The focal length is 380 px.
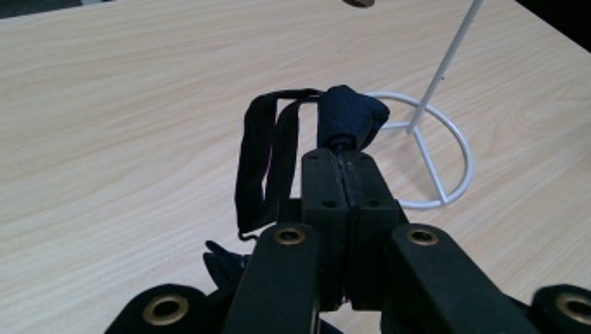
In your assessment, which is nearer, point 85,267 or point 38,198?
point 85,267

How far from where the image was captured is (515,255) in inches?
11.75

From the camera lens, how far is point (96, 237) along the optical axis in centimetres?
26.2

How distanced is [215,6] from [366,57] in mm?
187

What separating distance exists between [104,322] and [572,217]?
0.387 metres

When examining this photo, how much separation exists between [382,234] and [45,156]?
0.988 ft

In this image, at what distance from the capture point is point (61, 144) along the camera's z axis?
0.305 meters

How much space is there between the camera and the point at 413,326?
6.9 centimetres

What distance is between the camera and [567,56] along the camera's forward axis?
19.64 inches

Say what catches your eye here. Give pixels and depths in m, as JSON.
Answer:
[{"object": "strap", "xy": [349, 118], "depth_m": 0.137}]

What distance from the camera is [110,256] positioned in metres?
0.256

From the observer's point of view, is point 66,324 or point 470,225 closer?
point 66,324

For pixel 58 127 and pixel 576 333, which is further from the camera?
pixel 58 127

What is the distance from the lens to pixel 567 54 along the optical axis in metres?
0.501

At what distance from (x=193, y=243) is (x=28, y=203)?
0.120m

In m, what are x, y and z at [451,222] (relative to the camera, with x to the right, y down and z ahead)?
(0.131, 0.047, 0.309)

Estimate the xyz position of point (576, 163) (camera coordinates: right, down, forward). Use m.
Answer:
(0.289, -0.004, 0.374)

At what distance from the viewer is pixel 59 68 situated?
1.163ft
